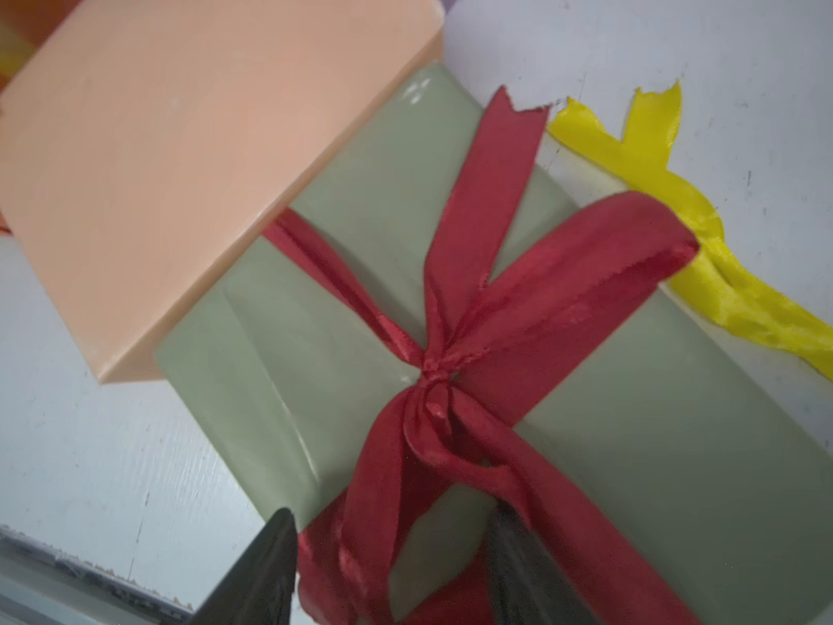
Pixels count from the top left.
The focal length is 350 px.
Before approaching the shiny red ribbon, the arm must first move 4 centimeters right and 4 centimeters up.
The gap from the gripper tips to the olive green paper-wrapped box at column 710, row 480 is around 8 centimeters.
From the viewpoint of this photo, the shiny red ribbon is 9 centimeters away.
